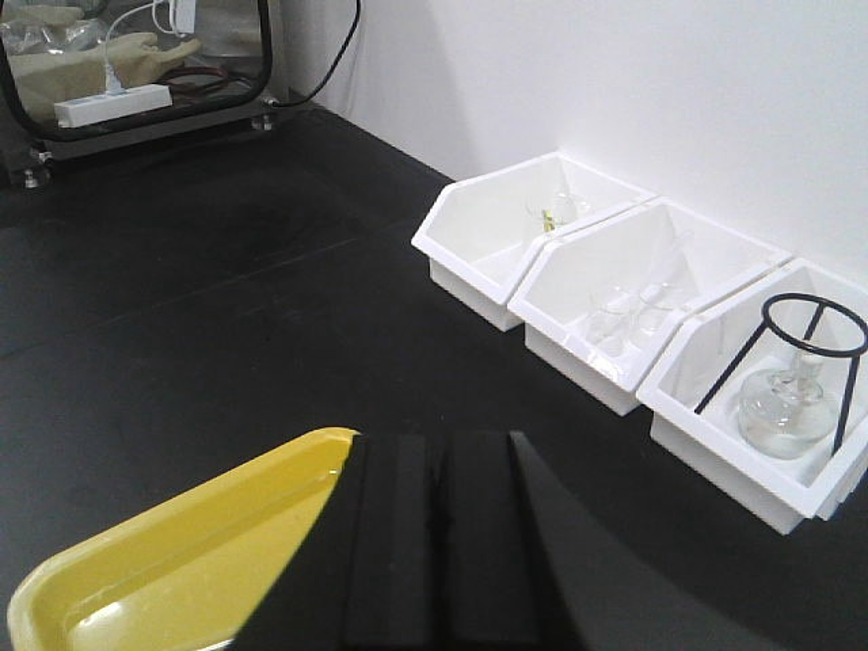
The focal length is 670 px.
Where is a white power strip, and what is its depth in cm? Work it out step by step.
Pixel: (113, 103)
Edges: (57, 117), (170, 94)
Size in the image = sqrt((170 - 57)**2 + (117 - 94)**2) = 115 px
Physical size ~ 17.1 cm
Depth = focal length * physical size / size in the image = 670 * 17.1 / 115 = 99.6 cm
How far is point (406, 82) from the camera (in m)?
1.04
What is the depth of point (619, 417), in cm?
62.6
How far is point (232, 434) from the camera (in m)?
0.59
